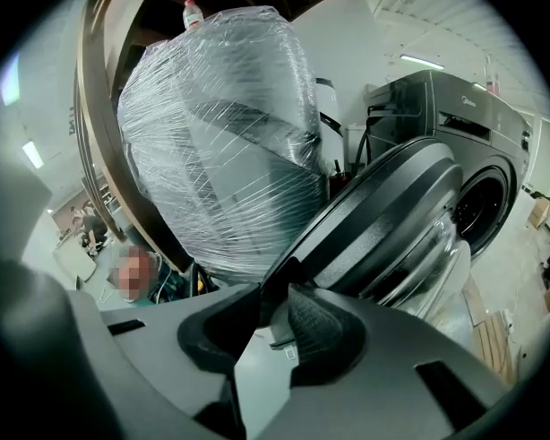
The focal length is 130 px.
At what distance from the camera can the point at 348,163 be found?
109.5cm

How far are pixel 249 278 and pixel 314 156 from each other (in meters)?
0.53

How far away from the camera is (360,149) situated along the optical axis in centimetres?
64.7

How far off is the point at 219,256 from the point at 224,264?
0.05m

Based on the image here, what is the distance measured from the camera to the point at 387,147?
412 millimetres

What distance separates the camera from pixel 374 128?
47.8 cm

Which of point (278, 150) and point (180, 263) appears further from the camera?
point (180, 263)

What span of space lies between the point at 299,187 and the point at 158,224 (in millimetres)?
935

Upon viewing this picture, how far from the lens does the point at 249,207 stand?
35.0 centimetres

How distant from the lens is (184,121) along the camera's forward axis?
0.23 metres

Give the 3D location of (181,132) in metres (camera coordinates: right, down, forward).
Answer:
(-0.221, -0.208, 0.249)

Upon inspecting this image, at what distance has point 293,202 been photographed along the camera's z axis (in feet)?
1.12

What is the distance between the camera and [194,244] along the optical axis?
0.51 meters

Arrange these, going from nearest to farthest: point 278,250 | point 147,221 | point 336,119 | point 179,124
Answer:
point 179,124 → point 278,250 → point 147,221 → point 336,119

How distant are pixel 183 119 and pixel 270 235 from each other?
379mm

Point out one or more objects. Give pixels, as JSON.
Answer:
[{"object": "door", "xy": [388, 221]}]

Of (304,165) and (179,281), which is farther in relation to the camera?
(179,281)

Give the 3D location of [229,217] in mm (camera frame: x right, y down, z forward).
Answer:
(-129, -7, 374)
